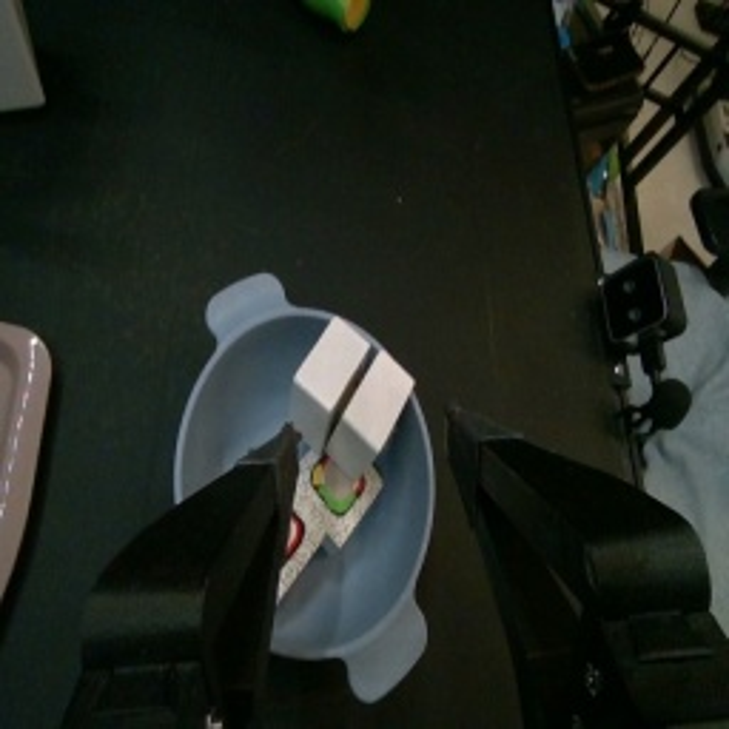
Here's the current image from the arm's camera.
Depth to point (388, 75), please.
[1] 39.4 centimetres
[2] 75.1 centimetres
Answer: 1
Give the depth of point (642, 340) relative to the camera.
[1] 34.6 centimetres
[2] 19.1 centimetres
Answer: 1
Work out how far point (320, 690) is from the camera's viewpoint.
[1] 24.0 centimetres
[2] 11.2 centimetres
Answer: 1
